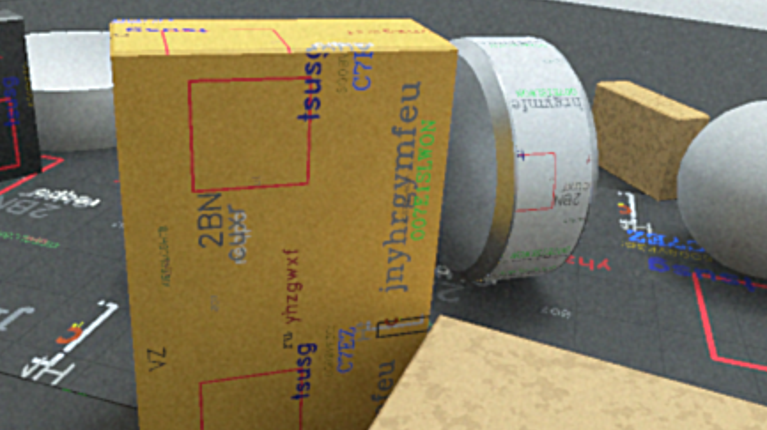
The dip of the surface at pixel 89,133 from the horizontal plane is 66°.
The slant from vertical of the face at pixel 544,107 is 45°.
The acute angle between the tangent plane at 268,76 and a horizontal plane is 90°.
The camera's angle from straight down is 64°.
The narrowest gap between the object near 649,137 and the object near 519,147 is 9.0 centimeters.
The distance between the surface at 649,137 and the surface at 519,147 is 15.2 centimeters.
